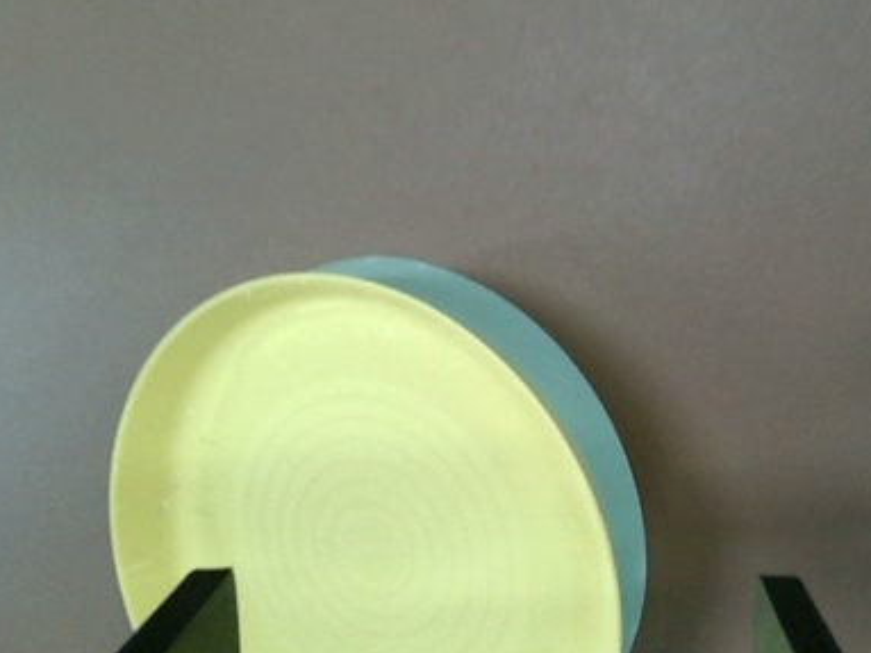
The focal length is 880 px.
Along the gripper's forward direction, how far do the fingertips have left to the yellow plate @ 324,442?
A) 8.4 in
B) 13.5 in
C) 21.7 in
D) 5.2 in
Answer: D)
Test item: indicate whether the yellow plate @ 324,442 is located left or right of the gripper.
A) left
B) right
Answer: A)
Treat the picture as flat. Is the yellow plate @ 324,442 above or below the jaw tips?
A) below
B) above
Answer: B)
